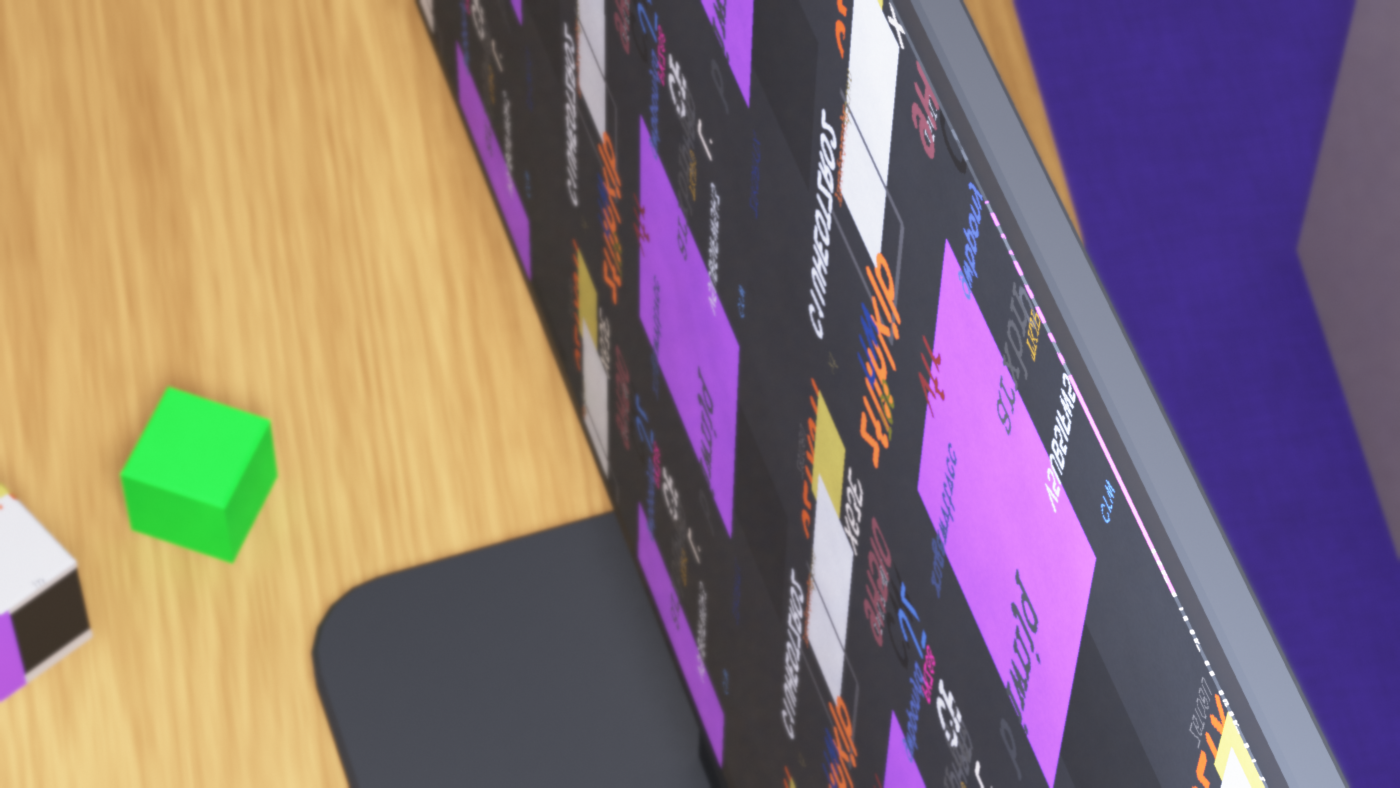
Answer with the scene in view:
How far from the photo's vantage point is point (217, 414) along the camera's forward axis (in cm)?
108.4

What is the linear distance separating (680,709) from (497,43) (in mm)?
190

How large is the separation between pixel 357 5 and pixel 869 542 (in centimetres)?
50.2

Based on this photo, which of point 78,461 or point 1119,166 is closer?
point 78,461

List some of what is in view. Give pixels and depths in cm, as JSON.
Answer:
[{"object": "block", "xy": [200, 475], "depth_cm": 107.2}]

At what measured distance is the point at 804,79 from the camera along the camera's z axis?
2.296ft

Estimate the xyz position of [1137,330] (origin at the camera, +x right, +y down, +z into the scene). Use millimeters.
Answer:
(211, -31, 1892)

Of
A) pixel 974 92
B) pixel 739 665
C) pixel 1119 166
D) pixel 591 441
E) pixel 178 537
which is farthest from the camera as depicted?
pixel 1119 166

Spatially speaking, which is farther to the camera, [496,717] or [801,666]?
[496,717]

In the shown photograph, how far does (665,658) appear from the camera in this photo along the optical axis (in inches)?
42.00

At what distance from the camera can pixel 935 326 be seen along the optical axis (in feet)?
2.160

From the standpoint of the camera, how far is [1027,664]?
65.9 cm

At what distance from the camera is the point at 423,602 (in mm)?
1075

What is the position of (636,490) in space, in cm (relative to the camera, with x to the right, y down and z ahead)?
(-1.6, 2.4, 97.5)

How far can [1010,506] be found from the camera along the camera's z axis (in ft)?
2.109

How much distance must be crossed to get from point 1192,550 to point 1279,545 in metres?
1.277

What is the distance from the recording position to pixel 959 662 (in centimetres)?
70.4

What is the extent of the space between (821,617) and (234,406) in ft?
1.169
